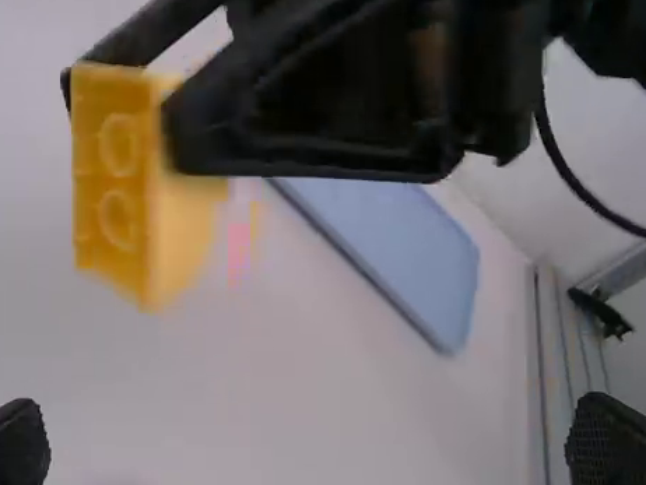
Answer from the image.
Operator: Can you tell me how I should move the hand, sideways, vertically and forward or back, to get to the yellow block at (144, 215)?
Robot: 2.9 centimeters left, then 3.2 centimeters up, then 1.8 centimeters forward
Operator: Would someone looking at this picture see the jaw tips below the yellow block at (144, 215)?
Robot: yes
